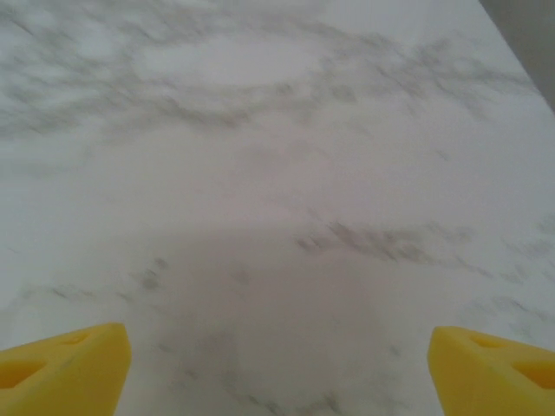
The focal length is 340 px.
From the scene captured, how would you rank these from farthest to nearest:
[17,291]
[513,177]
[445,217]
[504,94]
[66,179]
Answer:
[504,94] → [513,177] → [445,217] → [66,179] → [17,291]

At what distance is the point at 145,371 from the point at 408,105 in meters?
0.21

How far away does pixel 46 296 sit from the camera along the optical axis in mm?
140

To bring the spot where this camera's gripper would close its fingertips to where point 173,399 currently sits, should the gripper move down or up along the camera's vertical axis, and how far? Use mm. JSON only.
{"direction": "down", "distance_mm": 36}

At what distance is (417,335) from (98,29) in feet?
0.84

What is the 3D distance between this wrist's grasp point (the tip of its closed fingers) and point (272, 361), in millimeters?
55

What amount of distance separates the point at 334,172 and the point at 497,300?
10.4 cm

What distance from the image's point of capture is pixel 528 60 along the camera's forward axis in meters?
0.32

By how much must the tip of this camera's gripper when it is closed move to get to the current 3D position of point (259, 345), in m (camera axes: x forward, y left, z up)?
(0.050, 0.008, -0.021)

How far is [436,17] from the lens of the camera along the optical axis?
0.28m

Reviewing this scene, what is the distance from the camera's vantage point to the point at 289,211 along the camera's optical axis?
0.17 metres

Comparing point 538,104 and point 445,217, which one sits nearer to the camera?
point 445,217

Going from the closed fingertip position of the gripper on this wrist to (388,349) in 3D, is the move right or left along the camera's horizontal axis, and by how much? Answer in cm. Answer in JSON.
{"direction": "right", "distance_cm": 4.8}

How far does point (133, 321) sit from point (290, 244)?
76 mm

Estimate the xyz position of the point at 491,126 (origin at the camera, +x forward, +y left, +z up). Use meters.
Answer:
(0.225, -0.142, 0.056)

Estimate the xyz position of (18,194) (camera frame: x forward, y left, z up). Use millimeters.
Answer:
(159, 121, 8)

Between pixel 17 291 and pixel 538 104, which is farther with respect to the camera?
pixel 538 104

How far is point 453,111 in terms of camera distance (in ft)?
0.75

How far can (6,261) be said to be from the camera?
0.14 metres

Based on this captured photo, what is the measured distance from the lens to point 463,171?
20.4 centimetres

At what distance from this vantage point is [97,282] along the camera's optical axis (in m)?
0.14

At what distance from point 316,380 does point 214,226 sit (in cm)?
8.1

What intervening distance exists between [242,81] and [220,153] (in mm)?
58

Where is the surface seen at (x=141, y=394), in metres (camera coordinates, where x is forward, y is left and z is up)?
(0.129, 0.051, -0.070)

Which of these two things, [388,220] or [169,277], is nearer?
[169,277]

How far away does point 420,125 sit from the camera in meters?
0.22

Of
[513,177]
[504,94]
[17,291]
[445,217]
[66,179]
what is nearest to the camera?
[17,291]
